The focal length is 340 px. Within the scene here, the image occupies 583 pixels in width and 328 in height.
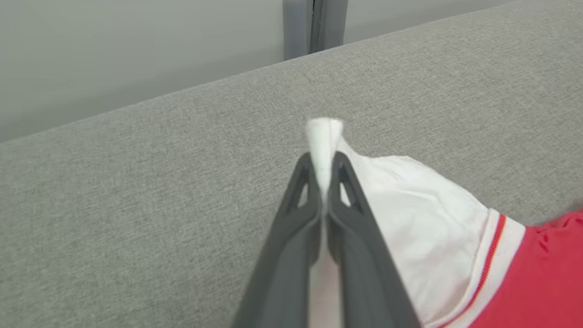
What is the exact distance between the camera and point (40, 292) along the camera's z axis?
190 millimetres

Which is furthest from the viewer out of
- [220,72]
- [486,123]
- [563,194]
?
[220,72]

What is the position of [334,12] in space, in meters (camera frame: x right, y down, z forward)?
(0.074, -0.261, 0.562)

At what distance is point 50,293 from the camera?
189mm

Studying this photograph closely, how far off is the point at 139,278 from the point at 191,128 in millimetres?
100

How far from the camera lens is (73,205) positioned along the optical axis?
215mm

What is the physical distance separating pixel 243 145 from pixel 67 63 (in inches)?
15.05

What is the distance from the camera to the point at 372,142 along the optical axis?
21.9 cm

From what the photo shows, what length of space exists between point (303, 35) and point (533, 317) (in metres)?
0.52

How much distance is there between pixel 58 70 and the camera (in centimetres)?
47.8

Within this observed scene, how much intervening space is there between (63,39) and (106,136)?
290 millimetres

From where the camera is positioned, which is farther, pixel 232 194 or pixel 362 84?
pixel 362 84

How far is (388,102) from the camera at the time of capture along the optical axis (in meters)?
0.24

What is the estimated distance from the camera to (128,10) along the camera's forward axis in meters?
0.44

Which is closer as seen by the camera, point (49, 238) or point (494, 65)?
point (49, 238)

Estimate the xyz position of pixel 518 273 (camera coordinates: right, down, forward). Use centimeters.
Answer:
(11.1, 5.4, 15.8)

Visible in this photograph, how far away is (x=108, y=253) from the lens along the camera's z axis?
0.20 metres

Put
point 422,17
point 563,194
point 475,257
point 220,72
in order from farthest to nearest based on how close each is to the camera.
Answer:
point 422,17, point 220,72, point 563,194, point 475,257

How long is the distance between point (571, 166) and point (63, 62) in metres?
0.57

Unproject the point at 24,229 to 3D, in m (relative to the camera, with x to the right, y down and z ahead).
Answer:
(-0.150, 0.037, 0.210)

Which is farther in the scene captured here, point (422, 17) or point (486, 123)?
point (422, 17)

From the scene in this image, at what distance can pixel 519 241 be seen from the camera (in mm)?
165

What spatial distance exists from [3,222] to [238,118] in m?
0.15
